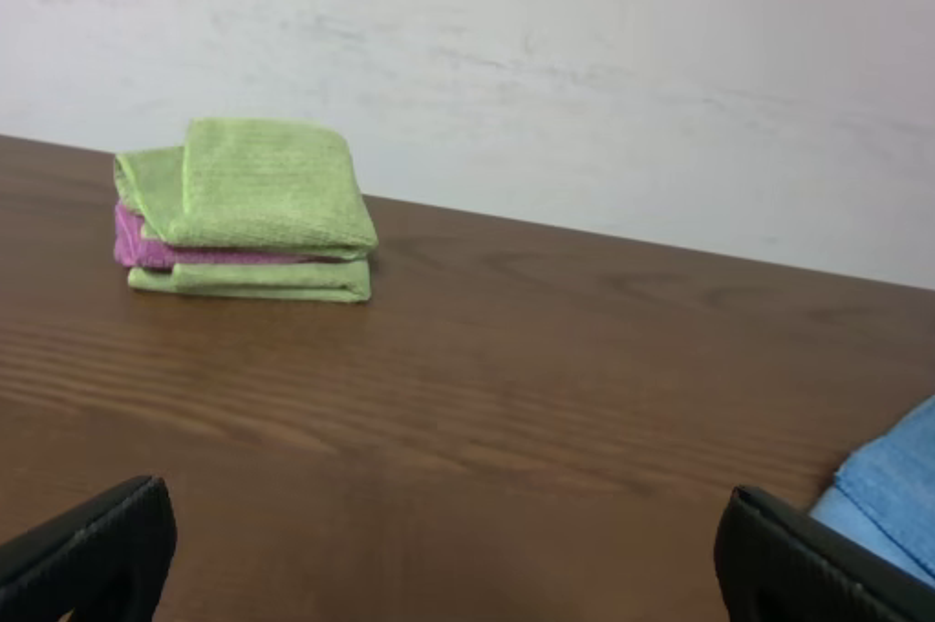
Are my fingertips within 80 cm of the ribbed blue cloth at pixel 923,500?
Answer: Yes
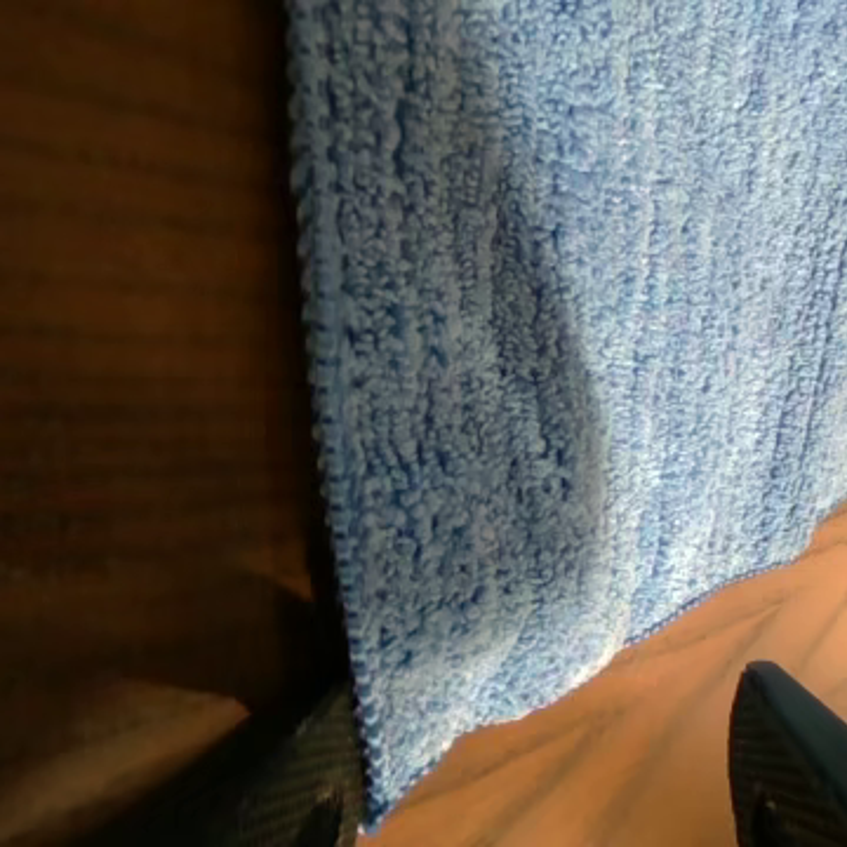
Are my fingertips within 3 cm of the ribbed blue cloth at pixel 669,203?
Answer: No
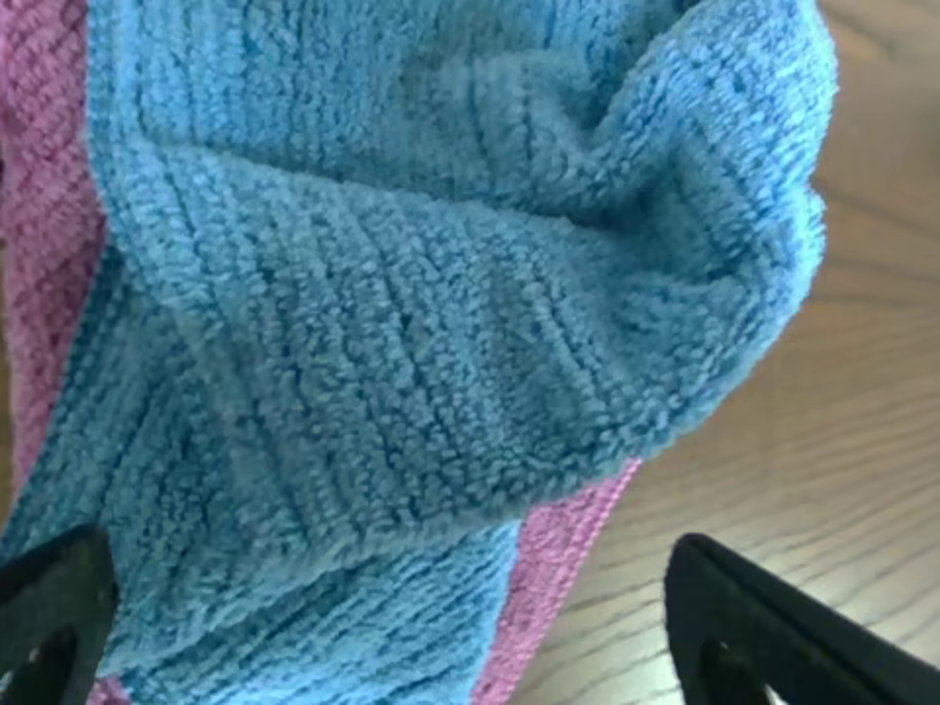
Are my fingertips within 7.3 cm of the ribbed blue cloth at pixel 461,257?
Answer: Yes
